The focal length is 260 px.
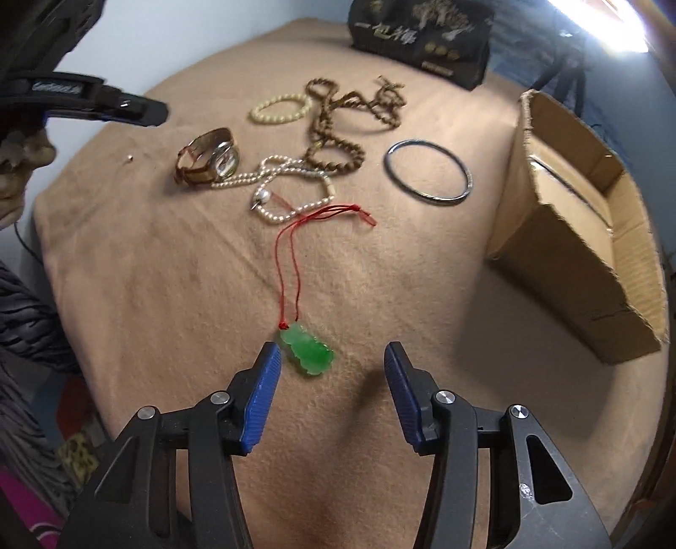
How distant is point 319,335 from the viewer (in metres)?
0.134

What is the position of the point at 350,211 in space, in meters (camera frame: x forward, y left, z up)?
(0.164, -0.011, 0.045)

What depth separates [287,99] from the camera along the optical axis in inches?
8.97

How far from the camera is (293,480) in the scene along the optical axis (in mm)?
103

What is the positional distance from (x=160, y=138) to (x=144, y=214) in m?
0.121

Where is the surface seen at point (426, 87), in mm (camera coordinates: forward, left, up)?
(250, -121, 250)

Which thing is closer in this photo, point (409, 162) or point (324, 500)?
point (324, 500)

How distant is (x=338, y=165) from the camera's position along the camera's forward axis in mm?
173

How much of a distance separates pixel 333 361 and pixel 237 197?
13.1 cm

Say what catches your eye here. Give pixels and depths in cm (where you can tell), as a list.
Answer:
- open cardboard box [592,262]
- green pendant [308,356]: 12.8 cm
- red cord [292,262]

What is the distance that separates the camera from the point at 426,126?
207 mm

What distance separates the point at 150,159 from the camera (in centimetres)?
20.1

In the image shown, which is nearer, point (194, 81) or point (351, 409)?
point (351, 409)

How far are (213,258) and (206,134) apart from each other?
0.417ft

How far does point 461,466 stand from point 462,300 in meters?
0.110

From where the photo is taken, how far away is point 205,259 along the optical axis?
0.503 feet

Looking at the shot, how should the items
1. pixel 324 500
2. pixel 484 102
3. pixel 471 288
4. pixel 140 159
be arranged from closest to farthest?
pixel 324 500 < pixel 471 288 < pixel 140 159 < pixel 484 102

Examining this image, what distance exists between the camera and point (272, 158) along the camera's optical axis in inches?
7.31
